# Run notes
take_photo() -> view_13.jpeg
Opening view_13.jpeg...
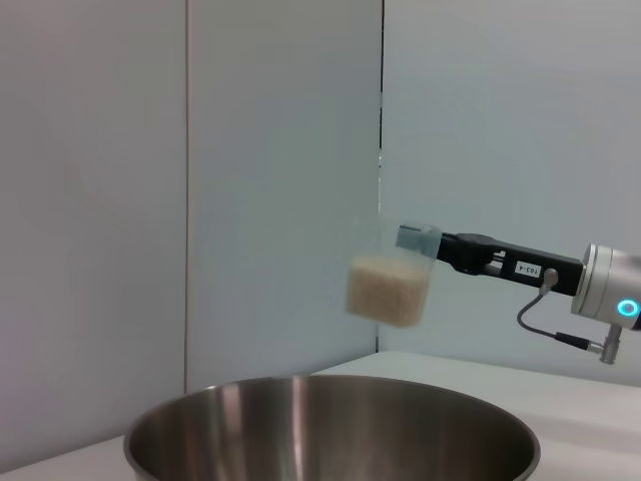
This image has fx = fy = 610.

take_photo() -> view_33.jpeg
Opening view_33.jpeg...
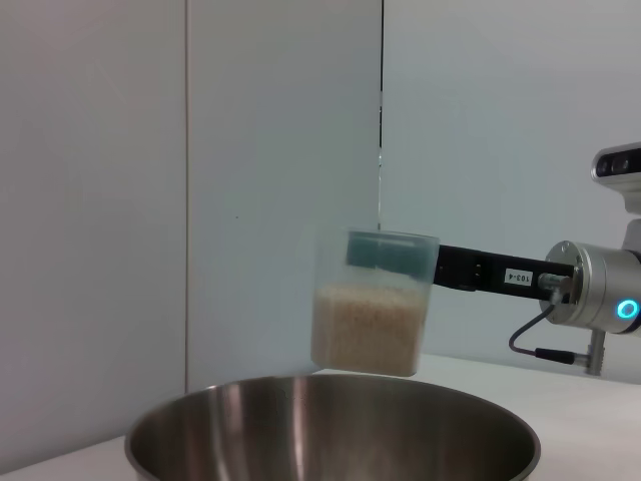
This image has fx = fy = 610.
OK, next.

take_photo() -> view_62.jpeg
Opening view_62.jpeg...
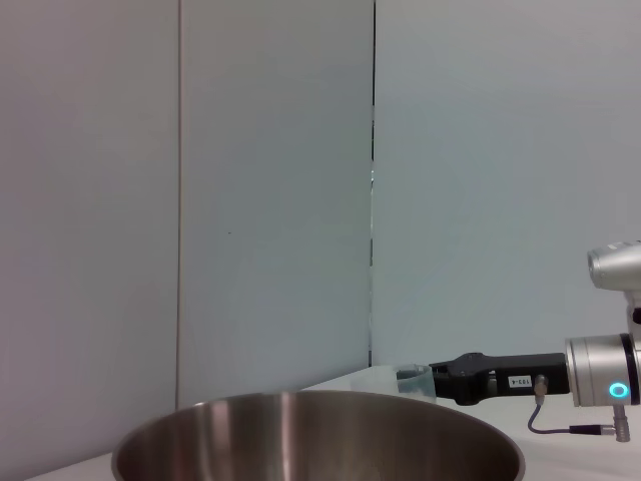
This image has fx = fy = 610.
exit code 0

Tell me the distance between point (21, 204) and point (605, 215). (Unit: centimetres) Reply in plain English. Point (605, 215) lies at a distance from point (21, 204) of about 65.8 centimeters.
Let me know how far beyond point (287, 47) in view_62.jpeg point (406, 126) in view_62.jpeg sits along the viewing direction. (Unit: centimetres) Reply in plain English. With point (287, 47) in view_62.jpeg set to zero depth, point (406, 126) in view_62.jpeg sits at 14.1 centimeters.
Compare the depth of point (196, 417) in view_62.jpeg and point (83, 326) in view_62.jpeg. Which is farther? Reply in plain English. Of the pair point (196, 417) in view_62.jpeg and point (83, 326) in view_62.jpeg, the one farther out is point (83, 326) in view_62.jpeg.
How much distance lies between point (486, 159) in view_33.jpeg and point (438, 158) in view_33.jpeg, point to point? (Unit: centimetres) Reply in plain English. Going straight from point (486, 159) in view_33.jpeg to point (438, 158) in view_33.jpeg covers 7.2 centimeters.
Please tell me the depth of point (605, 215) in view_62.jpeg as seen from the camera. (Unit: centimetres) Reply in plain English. The distance between the lens and point (605, 215) in view_62.jpeg is 76.8 centimeters.
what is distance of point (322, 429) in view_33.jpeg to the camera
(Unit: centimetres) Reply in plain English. Point (322, 429) in view_33.jpeg appears at a camera distance of 42.0 centimeters.
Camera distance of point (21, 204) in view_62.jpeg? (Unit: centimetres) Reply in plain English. The depth of point (21, 204) in view_62.jpeg is 50.6 centimeters.
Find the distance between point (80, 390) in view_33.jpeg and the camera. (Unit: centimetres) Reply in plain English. The camera sees point (80, 390) in view_33.jpeg at a depth of 54.6 centimeters.
